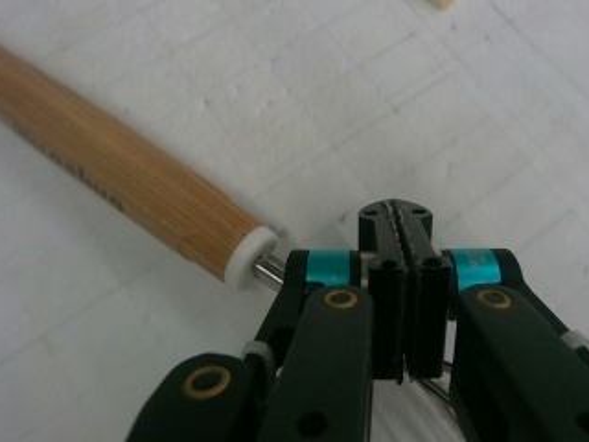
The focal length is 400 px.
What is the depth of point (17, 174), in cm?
11.6
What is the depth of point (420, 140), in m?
0.126
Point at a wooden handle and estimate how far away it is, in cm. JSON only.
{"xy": [155, 190], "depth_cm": 10.7}
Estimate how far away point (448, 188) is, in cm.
12.2
